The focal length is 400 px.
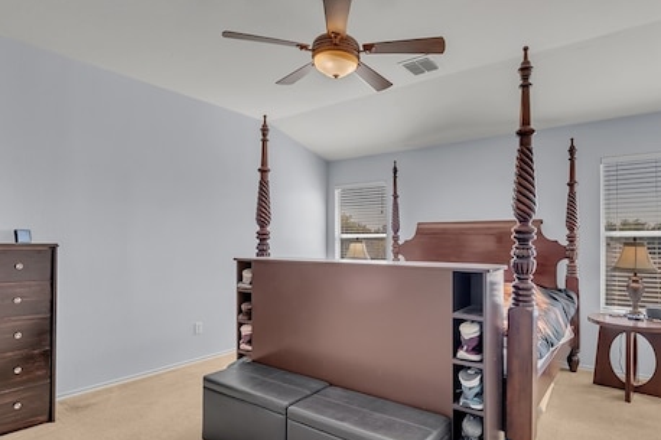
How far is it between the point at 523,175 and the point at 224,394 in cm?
211

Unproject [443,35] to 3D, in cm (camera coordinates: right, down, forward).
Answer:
(82, -130, 289)

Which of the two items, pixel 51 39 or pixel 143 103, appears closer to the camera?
pixel 51 39

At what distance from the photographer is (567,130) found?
4.05 m

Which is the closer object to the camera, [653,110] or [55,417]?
[55,417]

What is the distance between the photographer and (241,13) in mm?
2806

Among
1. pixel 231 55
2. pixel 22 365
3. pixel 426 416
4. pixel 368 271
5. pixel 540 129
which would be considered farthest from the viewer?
pixel 540 129

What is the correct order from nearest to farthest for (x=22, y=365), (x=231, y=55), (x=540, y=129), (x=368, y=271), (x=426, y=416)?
(x=426, y=416), (x=368, y=271), (x=22, y=365), (x=231, y=55), (x=540, y=129)

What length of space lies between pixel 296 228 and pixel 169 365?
2.30m

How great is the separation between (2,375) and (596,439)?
393cm

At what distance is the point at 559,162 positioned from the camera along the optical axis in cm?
407

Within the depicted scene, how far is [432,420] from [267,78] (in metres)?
3.16

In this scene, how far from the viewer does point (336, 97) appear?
165 inches

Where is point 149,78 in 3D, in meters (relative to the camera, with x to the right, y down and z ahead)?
(-1.63, -1.27, 3.88)

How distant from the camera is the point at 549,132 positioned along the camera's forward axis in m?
4.15

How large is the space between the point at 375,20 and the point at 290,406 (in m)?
2.46

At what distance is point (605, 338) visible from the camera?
3.33 m

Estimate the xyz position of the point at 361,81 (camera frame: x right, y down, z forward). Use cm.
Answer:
(31, -128, 385)

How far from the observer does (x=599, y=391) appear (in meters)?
3.18

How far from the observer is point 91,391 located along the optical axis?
11.2 ft

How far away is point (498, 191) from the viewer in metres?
4.42

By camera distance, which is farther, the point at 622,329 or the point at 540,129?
the point at 540,129

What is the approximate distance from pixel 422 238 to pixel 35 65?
3.86 meters
